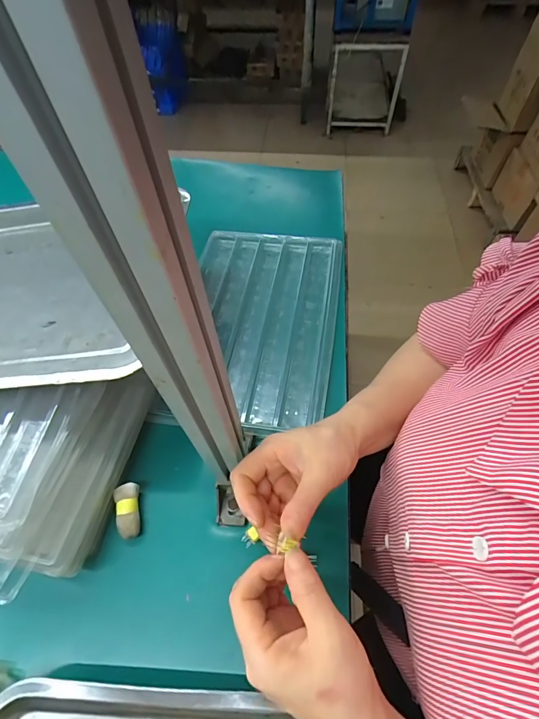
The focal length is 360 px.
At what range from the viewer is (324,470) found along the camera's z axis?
26.7 cm

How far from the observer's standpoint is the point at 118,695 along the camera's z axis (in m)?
0.272

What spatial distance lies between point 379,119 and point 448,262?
46.96 inches

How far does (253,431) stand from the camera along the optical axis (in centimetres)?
39.8

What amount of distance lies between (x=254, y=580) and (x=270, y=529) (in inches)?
1.32

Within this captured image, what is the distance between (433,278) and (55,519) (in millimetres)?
1670

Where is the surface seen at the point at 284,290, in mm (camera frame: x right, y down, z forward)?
(21, -98, 510)

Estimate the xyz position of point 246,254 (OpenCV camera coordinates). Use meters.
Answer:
(-0.037, -0.165, 0.568)

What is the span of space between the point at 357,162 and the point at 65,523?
2.401 m

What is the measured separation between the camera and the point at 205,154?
2.047 meters

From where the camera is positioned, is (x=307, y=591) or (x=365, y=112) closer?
(x=307, y=591)

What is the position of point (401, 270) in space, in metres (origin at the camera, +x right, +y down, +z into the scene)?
(0.667, -0.451, 1.818)

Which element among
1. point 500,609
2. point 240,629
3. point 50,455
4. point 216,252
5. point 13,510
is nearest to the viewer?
point 240,629

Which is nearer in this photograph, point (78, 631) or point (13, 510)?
point (13, 510)

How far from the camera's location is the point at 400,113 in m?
2.336

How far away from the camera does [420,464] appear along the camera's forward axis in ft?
1.082

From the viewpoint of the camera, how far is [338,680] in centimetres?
19.5

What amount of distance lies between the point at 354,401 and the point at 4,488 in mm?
301

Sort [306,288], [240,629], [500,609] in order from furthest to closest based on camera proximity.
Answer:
[306,288] > [500,609] > [240,629]

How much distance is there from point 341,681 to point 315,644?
0.066ft

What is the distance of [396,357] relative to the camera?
0.373m

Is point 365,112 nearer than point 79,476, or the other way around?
point 79,476

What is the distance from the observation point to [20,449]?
0.314m
